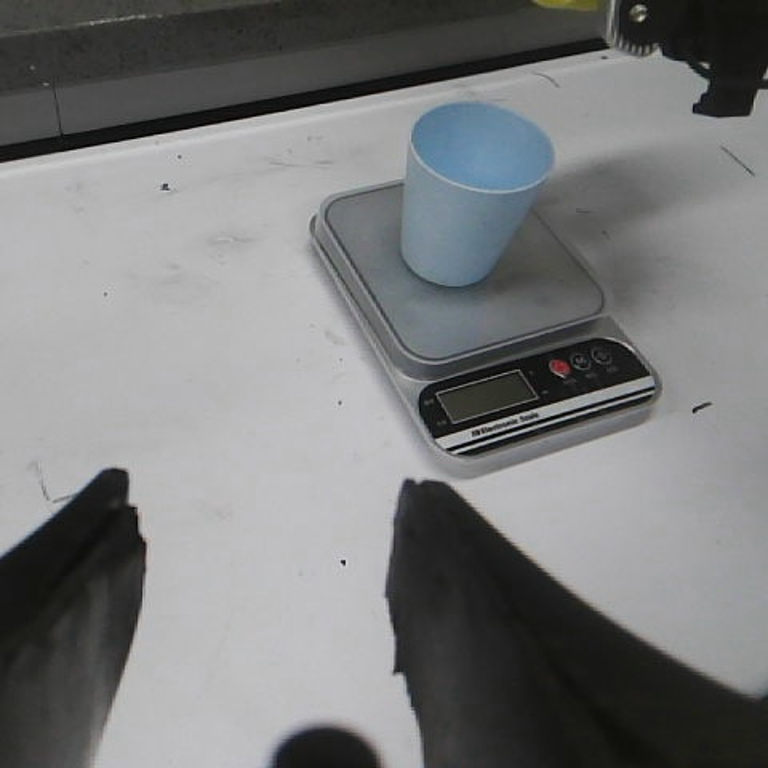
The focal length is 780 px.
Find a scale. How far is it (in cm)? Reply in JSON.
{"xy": [511, 367], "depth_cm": 44.6}
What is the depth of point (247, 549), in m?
0.392
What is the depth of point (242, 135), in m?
0.605
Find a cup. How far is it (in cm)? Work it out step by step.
Location: (479, 159)
Edge pixels: (415, 272), (503, 108)
Span in pixels = √((503 − 415)² + (272 − 108)²) = 186 px
Physical span ≈ 10.1 cm
Depth = focal length × physical span / span in pixels = 780 × 10.1 / 186 = 42.4 cm
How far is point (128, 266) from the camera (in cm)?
51.0
